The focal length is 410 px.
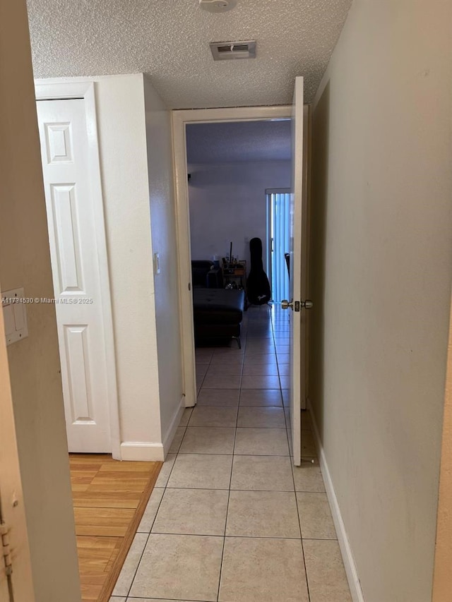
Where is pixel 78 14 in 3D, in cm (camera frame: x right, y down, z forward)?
(-55, -107, 153)

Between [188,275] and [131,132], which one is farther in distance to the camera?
[188,275]

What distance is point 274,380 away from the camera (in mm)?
3695

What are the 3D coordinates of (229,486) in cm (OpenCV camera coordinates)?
(2, 100, 221)

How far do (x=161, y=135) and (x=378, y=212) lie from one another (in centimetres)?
178

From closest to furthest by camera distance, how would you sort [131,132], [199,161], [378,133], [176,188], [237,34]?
[378,133], [237,34], [131,132], [176,188], [199,161]

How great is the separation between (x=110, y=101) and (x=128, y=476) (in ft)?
6.74

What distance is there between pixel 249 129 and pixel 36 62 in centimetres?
274

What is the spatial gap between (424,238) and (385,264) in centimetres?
28

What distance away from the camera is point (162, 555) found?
1756 mm

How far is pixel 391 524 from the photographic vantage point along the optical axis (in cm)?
111

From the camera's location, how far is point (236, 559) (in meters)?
1.73

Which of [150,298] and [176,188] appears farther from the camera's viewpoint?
[176,188]

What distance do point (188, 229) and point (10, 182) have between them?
2.08 m

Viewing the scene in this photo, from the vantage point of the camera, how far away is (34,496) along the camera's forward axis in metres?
1.03

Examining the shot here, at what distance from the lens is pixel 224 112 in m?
2.79

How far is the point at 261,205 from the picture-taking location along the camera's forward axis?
705 cm

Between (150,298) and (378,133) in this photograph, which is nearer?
(378,133)

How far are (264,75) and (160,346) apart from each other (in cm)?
163

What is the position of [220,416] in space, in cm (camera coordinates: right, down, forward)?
(-4, 85, 304)

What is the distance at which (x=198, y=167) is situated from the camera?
705 centimetres

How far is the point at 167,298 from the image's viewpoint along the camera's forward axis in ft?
8.87

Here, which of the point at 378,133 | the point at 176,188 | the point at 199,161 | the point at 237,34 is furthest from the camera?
the point at 199,161
